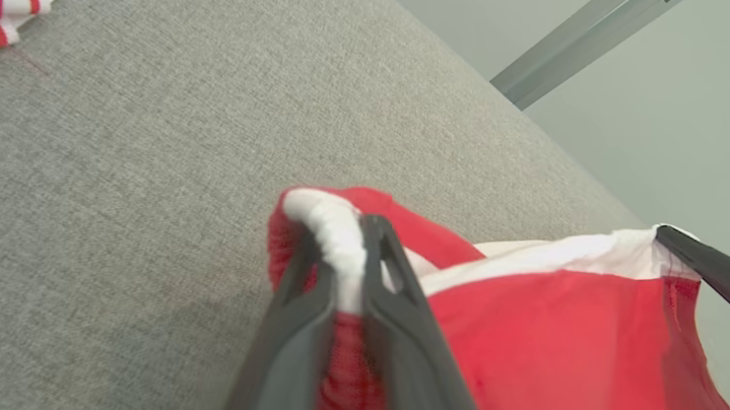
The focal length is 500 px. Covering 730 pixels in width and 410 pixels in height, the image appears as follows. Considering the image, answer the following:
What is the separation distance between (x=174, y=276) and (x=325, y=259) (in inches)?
3.30

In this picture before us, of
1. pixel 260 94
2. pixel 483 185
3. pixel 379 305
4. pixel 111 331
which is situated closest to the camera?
pixel 379 305

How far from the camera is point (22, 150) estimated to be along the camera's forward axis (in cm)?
13.6

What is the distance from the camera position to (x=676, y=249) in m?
0.315

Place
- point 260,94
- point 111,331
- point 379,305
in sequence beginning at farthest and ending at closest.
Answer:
point 260,94, point 111,331, point 379,305

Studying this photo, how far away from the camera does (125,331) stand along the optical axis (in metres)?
0.134

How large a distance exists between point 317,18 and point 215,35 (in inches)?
2.99

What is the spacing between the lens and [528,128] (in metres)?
0.398

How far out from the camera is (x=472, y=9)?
2.137 feet

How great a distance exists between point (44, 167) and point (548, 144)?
366mm

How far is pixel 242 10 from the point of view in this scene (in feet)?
0.747

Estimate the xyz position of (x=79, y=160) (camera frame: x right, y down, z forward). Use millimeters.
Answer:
(-88, -14, 146)

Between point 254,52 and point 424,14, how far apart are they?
0.505m

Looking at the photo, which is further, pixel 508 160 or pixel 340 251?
pixel 508 160

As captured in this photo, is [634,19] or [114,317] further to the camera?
[634,19]

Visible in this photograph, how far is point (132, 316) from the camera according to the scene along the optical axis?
0.137 meters

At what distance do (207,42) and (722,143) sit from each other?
0.767 metres

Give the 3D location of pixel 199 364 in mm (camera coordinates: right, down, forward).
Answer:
(-49, 47, 143)

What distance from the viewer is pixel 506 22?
659 mm

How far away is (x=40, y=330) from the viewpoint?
121 mm

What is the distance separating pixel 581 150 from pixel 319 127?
65.6 cm

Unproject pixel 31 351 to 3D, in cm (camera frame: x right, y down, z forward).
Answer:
(-8.4, 3.7, 11.8)

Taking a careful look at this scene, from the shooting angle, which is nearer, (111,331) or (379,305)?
(379,305)
